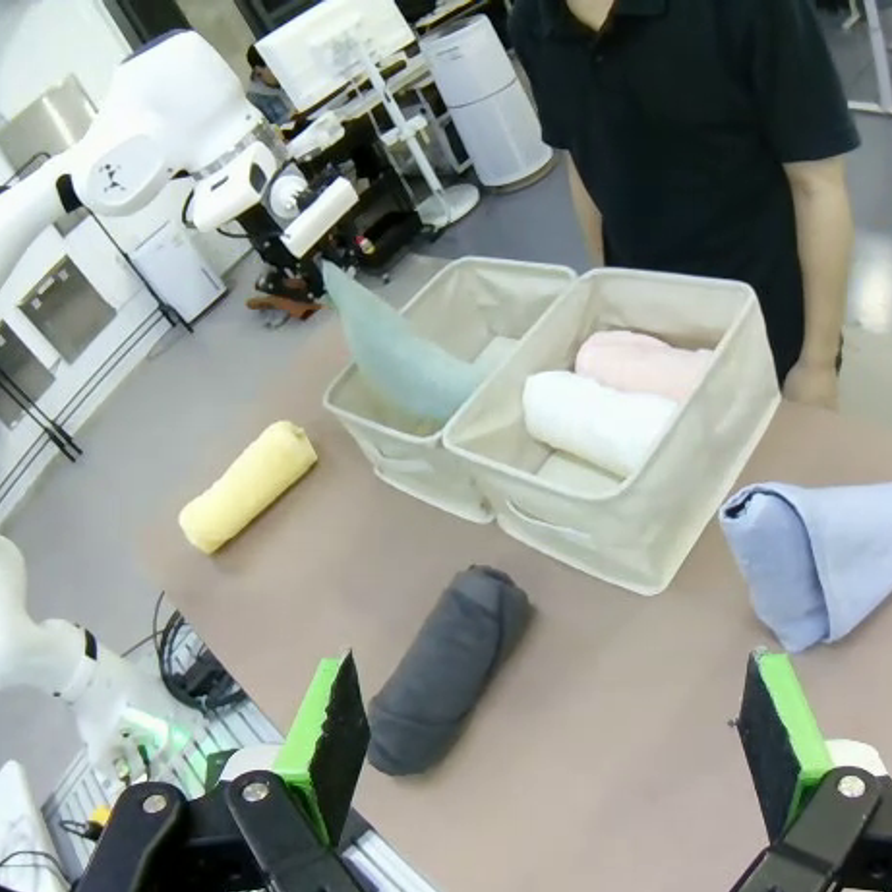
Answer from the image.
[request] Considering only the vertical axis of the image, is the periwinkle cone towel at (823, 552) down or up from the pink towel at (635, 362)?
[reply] down
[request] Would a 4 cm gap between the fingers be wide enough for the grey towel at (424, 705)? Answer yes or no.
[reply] no
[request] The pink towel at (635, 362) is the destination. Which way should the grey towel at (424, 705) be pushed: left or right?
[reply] right
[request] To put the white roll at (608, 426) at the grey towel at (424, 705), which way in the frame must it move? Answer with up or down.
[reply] down
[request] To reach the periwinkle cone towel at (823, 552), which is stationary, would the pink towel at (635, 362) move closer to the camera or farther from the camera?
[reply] closer
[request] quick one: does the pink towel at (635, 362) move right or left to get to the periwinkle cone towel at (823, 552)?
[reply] right
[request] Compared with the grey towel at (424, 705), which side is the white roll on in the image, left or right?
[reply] right
